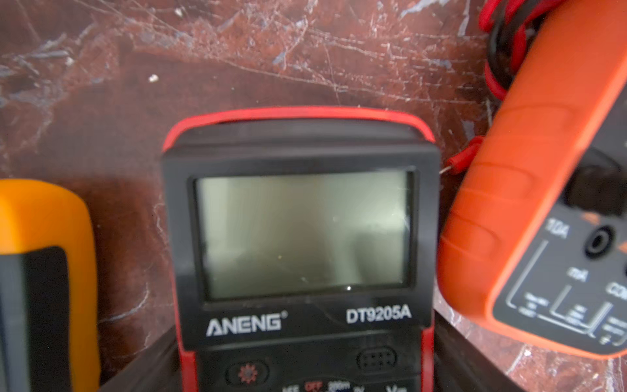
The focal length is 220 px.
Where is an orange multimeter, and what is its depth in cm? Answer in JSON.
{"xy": [532, 253], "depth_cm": 5.9}
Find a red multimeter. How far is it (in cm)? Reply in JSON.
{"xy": [297, 305], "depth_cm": 6.3}
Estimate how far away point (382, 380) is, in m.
0.07
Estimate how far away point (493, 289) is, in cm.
6.2
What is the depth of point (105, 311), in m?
0.10
